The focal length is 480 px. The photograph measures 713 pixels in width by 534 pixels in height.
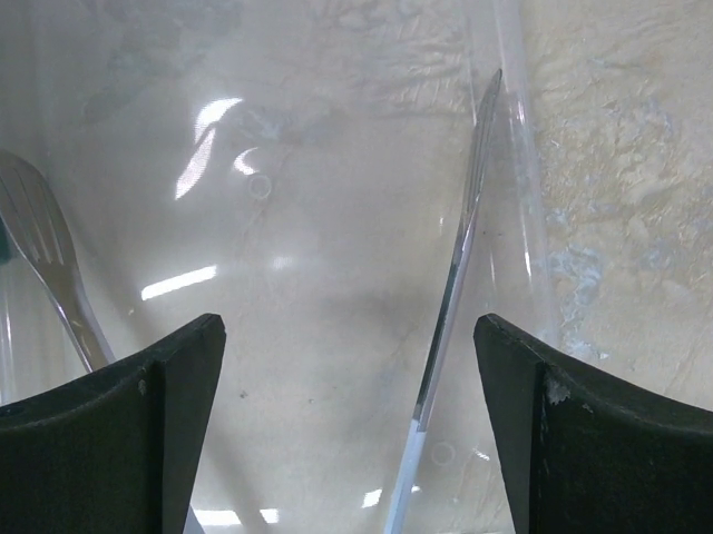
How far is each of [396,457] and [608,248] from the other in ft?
0.450

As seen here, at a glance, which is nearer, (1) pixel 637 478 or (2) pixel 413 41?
(1) pixel 637 478

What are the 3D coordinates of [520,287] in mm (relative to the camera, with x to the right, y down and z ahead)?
(75, 9, 221)

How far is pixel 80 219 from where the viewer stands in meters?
0.231

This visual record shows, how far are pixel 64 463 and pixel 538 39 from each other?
241 mm

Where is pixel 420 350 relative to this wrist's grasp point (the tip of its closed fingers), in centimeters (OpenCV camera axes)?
(3.2, 2.1, 7.3)

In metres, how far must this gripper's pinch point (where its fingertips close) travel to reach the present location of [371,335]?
0.076

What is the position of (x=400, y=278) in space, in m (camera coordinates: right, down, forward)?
(0.020, 0.005, 0.223)

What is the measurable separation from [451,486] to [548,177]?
0.149 m

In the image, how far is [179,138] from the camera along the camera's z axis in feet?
0.753

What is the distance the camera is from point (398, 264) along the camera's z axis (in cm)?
22.3

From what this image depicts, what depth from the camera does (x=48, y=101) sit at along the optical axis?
23.3 cm

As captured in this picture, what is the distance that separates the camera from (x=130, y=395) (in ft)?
0.287

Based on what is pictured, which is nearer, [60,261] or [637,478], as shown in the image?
[637,478]

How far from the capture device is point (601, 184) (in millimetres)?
220

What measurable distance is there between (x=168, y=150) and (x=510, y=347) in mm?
186

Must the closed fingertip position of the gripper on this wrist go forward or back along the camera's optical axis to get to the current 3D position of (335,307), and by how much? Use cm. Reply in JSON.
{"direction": "forward", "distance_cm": 7.5}

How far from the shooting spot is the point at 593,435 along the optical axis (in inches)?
3.05

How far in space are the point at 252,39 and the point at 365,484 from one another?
21.7cm

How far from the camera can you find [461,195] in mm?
223

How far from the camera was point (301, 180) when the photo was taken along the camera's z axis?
22.6cm

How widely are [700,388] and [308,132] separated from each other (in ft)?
0.705

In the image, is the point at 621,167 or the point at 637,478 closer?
the point at 637,478

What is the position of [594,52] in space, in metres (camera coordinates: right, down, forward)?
(0.110, -0.099, 0.222)

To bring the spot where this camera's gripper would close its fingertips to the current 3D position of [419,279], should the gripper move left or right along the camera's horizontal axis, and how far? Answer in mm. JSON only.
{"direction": "right", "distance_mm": 31}
